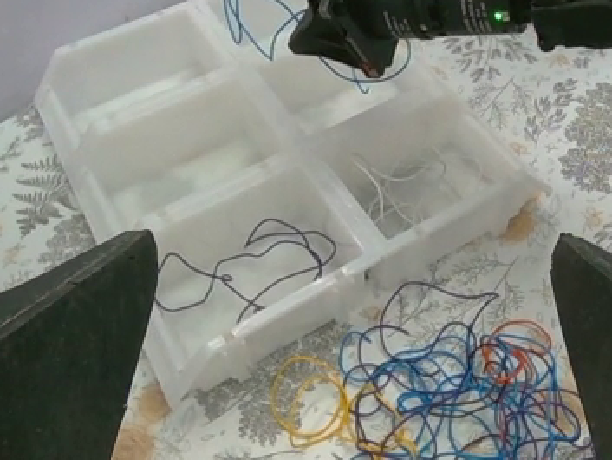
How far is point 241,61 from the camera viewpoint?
2.081 feet

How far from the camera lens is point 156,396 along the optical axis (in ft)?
1.789

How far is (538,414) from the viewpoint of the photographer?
1.664 feet

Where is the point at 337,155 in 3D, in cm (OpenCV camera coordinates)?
(2.7, -6.4, 57.3)

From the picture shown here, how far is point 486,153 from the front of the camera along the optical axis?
611 millimetres

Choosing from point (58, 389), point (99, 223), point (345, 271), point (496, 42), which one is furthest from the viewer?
point (496, 42)

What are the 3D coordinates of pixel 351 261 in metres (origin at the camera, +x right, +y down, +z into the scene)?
(0.034, 0.022, 0.509)

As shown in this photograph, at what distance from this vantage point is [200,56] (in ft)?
2.284

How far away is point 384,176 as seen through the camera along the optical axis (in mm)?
623

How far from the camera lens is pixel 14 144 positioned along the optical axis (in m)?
0.704

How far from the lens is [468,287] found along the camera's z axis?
57.3cm

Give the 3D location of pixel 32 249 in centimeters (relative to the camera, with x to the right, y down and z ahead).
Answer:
(-24.3, 1.5, 63.1)

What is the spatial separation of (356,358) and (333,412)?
46 mm

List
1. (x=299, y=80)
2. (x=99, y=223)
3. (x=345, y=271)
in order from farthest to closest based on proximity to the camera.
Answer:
(x=299, y=80) → (x=99, y=223) → (x=345, y=271)

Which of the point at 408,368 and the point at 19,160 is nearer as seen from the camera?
the point at 408,368

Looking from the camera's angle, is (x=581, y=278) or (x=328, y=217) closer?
(x=581, y=278)

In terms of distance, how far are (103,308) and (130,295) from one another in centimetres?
1.4

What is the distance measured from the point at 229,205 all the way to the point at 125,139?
13.0 cm

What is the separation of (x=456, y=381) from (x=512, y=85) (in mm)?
333

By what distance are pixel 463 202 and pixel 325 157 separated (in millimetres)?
121

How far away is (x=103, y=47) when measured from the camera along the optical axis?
0.673 meters

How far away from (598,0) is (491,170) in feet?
0.829

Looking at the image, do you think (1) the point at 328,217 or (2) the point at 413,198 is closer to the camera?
(1) the point at 328,217
